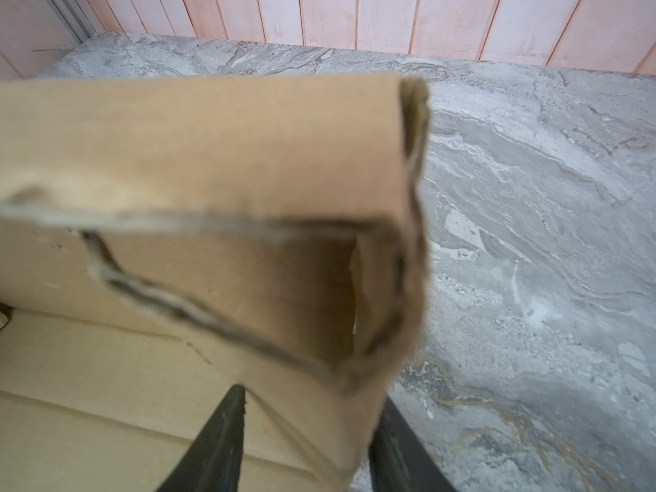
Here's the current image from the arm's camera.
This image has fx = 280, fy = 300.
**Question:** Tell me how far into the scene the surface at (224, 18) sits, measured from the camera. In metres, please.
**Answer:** 0.397 metres

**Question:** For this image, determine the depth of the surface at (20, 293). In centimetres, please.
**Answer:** 18.0 centimetres

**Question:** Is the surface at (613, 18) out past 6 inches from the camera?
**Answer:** Yes

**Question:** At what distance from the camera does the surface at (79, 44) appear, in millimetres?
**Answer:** 509 millimetres

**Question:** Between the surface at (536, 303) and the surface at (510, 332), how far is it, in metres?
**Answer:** 0.027 metres

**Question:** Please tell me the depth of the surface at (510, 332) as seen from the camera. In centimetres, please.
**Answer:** 18.3 centimetres

